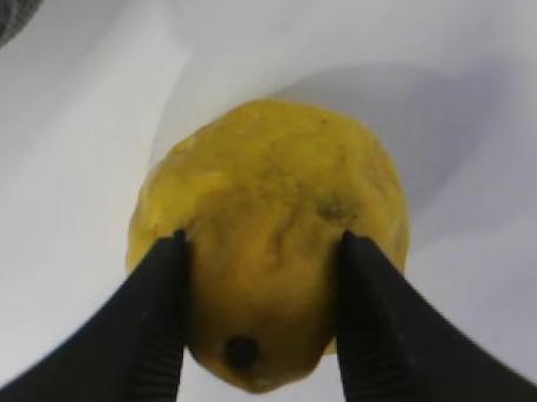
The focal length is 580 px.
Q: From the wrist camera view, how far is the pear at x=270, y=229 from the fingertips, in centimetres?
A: 1.2 centimetres
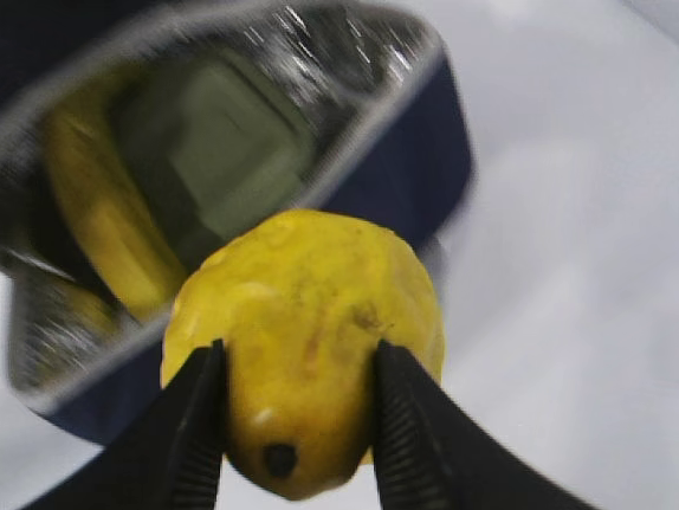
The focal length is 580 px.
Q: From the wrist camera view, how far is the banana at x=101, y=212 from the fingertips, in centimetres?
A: 21.3 centimetres
